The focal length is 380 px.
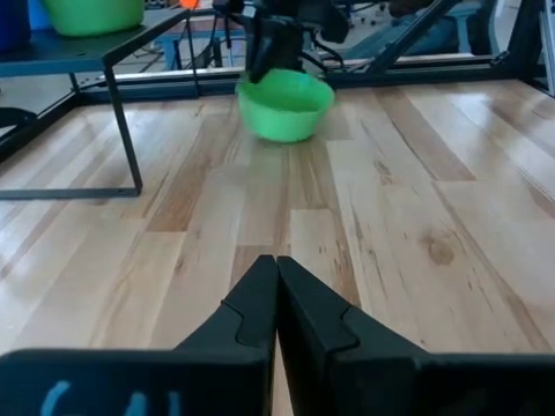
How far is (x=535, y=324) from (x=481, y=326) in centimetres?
3.2

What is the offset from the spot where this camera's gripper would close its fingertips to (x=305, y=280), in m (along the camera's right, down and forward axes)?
(0.006, -0.004, -0.021)

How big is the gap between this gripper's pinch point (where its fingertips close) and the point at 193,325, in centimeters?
14.7

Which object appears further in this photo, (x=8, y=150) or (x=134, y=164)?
(x=8, y=150)

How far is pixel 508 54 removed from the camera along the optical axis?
59.7 centimetres

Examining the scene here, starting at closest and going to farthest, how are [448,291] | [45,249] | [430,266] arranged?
1. [448,291]
2. [430,266]
3. [45,249]

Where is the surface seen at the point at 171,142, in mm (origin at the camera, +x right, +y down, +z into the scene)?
(-137, -84, 476)

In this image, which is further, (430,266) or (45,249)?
(45,249)

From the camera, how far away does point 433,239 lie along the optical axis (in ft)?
0.986

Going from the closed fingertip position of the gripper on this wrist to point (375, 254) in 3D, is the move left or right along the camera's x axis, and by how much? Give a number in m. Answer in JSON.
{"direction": "right", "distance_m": 0.071}

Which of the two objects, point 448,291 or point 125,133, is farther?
point 125,133

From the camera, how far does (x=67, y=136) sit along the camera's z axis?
50.7cm

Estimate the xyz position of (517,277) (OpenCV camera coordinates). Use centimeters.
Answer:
(16.1, 4.7, 26.4)

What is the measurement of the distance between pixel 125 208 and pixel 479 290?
0.981 ft

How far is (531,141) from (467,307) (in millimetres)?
284

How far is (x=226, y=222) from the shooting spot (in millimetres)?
328

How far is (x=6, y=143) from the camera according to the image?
1.503 ft

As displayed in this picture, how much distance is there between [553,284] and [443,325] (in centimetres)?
8.7

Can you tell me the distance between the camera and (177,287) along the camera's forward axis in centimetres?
26.2

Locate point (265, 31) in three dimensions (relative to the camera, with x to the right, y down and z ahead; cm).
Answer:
(-1.5, -21.0, 44.8)

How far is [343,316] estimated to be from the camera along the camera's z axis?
0.071 meters

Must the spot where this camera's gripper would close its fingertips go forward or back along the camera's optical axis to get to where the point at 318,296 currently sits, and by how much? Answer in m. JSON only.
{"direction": "back", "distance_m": 0.030}

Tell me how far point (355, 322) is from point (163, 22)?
0.447m

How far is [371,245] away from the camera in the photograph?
0.296 metres

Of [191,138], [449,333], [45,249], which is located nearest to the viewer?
[449,333]

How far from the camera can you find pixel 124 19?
376mm

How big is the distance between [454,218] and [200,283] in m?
0.214
